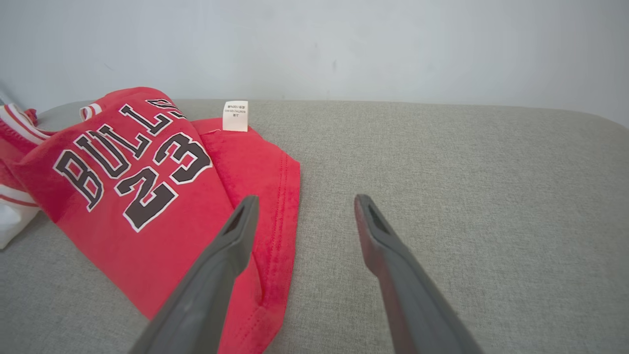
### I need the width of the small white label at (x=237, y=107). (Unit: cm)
2.5cm

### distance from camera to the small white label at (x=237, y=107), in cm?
23.7cm

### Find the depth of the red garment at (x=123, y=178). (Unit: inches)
8.9in

